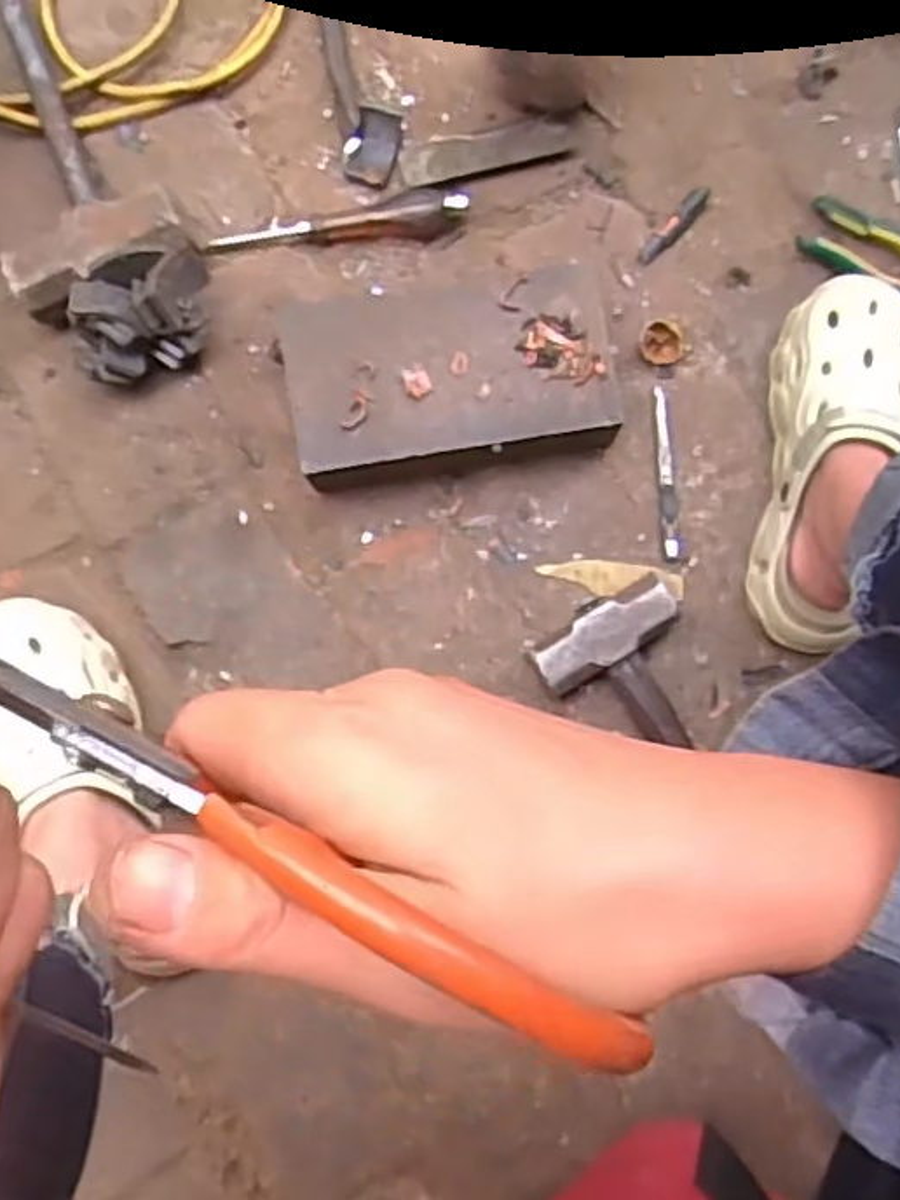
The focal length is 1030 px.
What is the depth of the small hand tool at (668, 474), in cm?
72.8
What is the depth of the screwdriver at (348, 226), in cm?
73.3
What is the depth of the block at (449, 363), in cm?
70.3
